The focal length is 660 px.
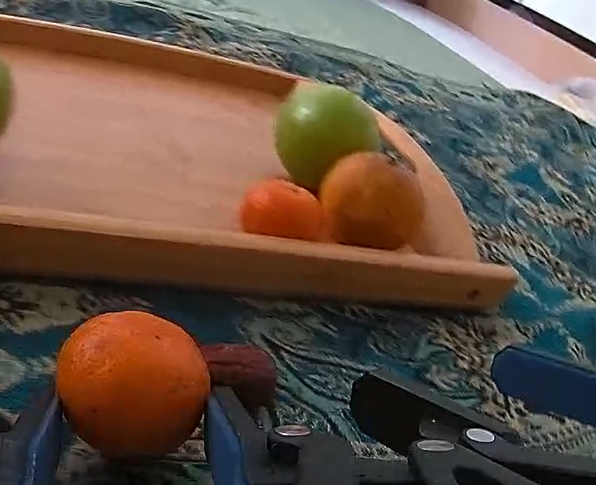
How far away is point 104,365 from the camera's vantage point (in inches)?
5.35

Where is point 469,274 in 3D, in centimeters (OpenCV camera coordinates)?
(8.6, 1.5, 31.8)

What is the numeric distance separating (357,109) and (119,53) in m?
0.186

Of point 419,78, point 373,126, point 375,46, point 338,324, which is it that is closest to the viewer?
point 338,324

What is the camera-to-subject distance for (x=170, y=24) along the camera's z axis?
58.2 centimetres

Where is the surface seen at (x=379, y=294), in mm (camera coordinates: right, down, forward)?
(37, 23, 298)

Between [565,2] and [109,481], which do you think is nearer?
[109,481]

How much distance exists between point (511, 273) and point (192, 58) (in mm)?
269

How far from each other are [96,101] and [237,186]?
4.07 inches

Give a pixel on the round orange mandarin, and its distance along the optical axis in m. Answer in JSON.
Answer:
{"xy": [132, 382], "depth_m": 0.135}

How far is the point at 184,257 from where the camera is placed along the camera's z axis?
0.242 meters

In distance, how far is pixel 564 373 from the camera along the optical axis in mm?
211

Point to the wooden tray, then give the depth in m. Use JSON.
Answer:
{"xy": [53, 241], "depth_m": 0.215}

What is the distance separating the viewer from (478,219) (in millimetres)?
451

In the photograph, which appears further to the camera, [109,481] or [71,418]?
[109,481]

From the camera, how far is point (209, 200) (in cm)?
31.0

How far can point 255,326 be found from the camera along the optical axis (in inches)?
10.01

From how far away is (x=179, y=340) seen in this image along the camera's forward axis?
0.148 metres

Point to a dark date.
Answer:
[241, 373]

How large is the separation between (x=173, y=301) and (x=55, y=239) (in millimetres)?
52
